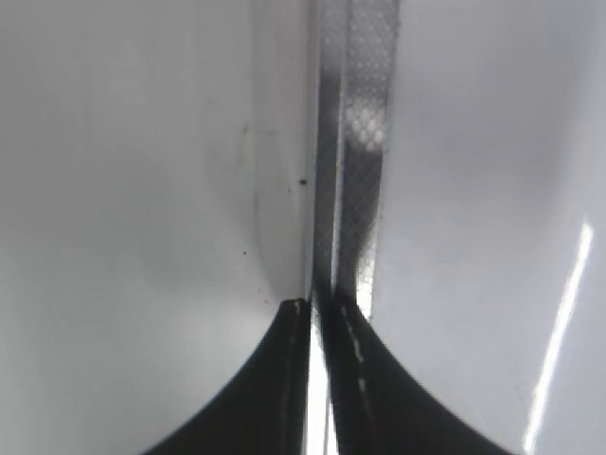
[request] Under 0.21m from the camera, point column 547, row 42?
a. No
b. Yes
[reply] b. Yes
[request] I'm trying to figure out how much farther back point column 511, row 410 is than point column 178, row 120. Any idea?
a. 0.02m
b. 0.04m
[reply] b. 0.04m
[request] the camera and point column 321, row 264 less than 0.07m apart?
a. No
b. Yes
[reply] a. No
